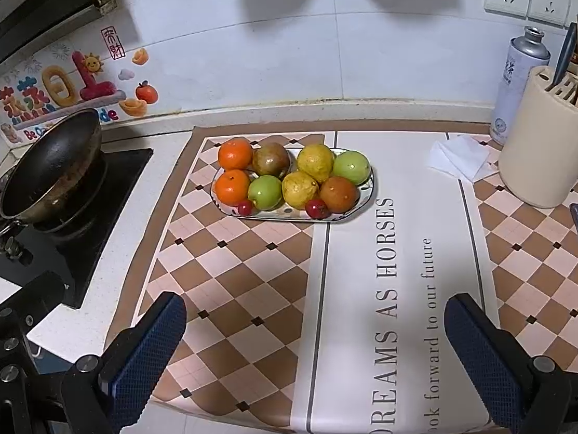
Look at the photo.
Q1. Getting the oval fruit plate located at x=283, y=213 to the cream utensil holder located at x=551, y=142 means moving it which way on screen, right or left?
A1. Right

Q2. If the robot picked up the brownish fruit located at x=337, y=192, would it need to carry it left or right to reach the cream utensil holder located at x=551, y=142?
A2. Right

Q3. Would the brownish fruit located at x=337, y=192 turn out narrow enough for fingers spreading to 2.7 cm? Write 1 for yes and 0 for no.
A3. 0

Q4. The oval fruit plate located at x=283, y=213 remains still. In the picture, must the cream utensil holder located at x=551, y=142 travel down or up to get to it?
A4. Down

